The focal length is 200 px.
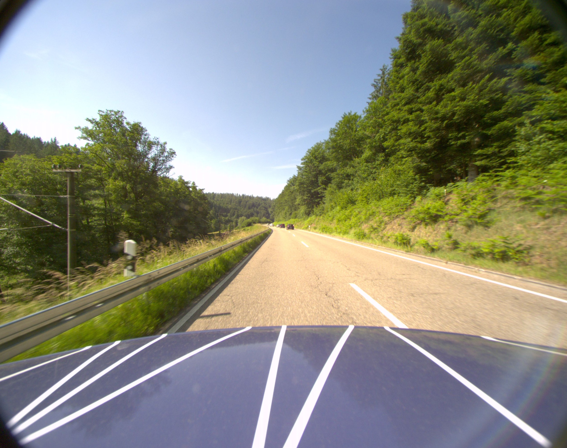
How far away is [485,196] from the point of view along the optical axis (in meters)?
7.68

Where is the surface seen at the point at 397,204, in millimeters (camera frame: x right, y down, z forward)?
(7893, -1488, 13907)

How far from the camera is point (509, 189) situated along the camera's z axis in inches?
279

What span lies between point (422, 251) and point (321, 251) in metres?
4.78

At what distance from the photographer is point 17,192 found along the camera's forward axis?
81.9 feet

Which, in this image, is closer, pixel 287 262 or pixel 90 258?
pixel 287 262

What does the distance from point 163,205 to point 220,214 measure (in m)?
24.7

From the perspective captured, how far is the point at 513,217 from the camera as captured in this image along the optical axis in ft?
21.3

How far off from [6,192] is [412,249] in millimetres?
39566

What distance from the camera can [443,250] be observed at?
8.02 m

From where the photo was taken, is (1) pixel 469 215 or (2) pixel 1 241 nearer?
(1) pixel 469 215

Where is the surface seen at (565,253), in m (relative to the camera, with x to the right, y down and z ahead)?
(6.46, 0.63, 4.58)

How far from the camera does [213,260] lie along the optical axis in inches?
271

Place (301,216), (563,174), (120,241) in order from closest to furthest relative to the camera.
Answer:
1. (563,174)
2. (120,241)
3. (301,216)

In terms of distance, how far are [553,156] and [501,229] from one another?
13.2ft

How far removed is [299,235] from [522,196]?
63.1ft

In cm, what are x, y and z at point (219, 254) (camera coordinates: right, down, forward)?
(-245, 104, 745)

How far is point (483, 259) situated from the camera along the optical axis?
6.34 metres

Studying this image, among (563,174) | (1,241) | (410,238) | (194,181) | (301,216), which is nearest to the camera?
(563,174)

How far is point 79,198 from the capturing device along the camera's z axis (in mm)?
31795

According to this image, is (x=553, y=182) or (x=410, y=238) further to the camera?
(x=410, y=238)

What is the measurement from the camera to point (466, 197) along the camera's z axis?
9.07 meters

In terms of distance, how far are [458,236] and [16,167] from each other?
4326cm
